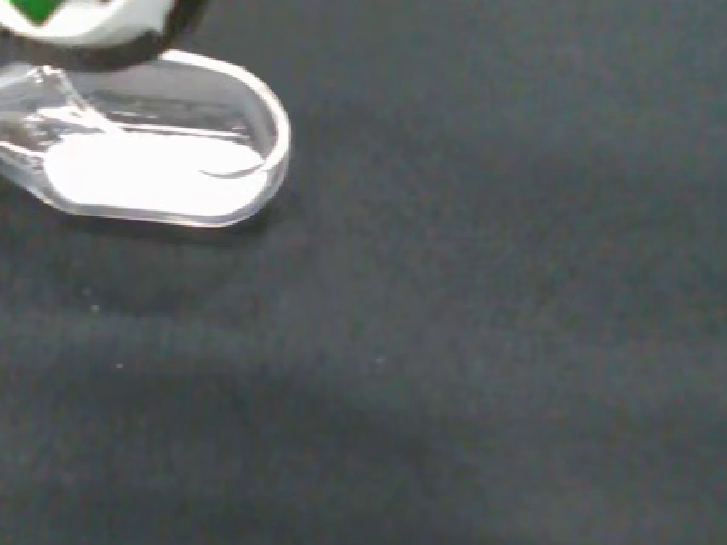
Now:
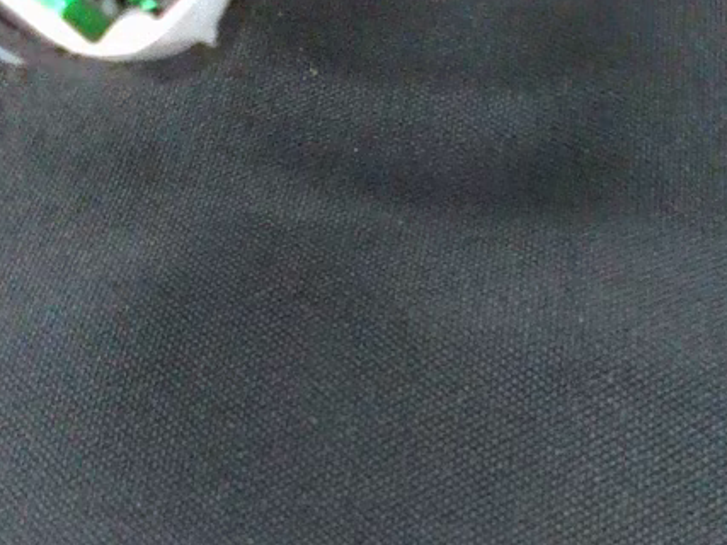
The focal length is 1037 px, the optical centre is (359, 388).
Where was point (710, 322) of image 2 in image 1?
[338, 489]
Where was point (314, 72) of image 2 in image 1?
[96, 308]
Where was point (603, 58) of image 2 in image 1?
[293, 301]
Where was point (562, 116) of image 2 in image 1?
[262, 342]
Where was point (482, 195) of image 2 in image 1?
[202, 399]
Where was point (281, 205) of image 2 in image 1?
[65, 406]
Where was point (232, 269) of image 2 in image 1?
[27, 453]
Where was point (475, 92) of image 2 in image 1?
[206, 324]
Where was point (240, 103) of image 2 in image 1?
[42, 329]
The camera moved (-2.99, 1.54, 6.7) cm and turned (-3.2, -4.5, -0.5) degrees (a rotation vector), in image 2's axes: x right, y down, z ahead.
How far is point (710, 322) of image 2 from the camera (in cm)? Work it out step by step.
Match in image 1: (338, 489)
Lens distortion: small
Without the rotation = (338, 489) rotated by (3.2, 4.5, 0.5) degrees = (419, 431)
Disparity in x = 419 - 710 = -291 px
Pixels from centre = 419 - 359 = 60 px
Depth = (focal length × move right - pixels from centre × move ahead) / disparity = (1037 × (-2.99) - 60 × 6.7) / (-291) = (-3100.63 - 402) / (-291) = -3502.63 / (-291) = 12.0 cm
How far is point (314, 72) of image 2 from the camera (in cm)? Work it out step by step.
Match in image 1: (96, 308)
Lens distortion: small
Without the rotation = (96, 308) rotated by (3.2, 4.5, 0.5) degrees = (181, 249)
Disparity in y = 249 - 72 = 177 px
Pixels from centre = 249 - 388 = -139 px
Depth = (focal length × move down - pixels from centre × move ahead) / disparity = (1037 × 1.54 - (-139) × 6.7) / 177 = (1596.98 - (-931.3)) / 177 = 2528.28 / 177 = 14.3 cm
